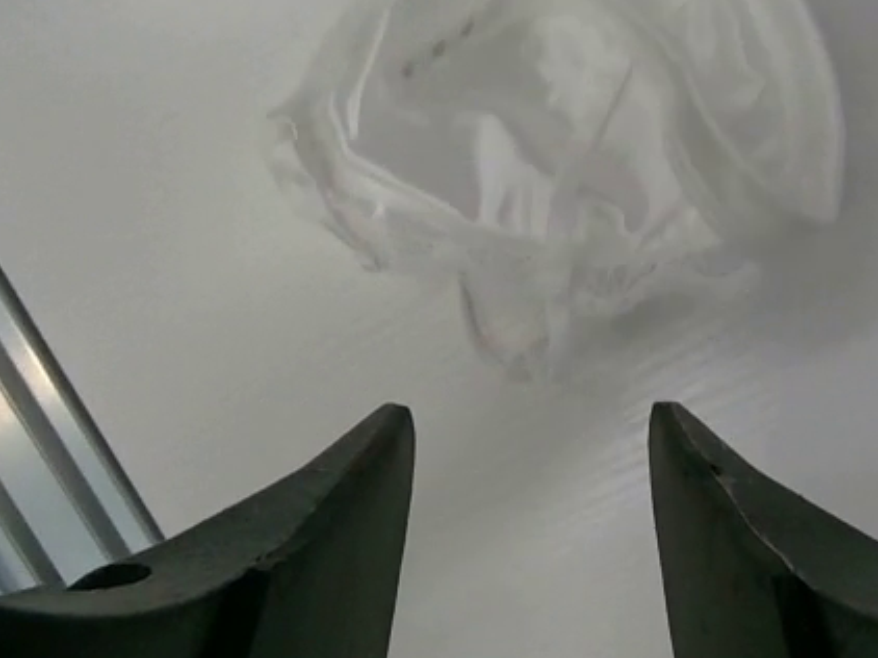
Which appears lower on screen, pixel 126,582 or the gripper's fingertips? pixel 126,582
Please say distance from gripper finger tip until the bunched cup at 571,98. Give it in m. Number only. 0.138
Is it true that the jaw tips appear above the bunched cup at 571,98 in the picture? no
